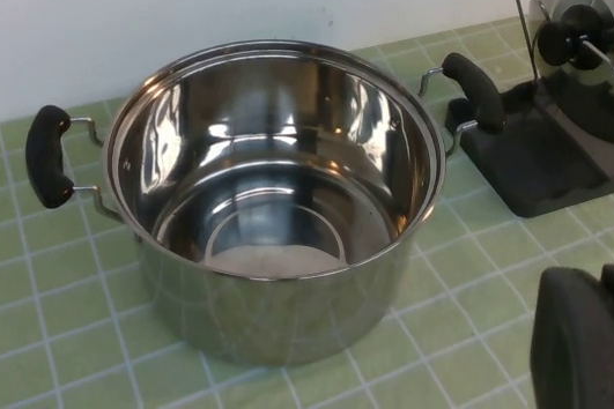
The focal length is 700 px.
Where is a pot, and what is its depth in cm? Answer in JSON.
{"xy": [273, 169], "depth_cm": 62.0}
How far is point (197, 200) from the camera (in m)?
0.593
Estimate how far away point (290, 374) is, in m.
0.498
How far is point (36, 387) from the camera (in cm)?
47.9
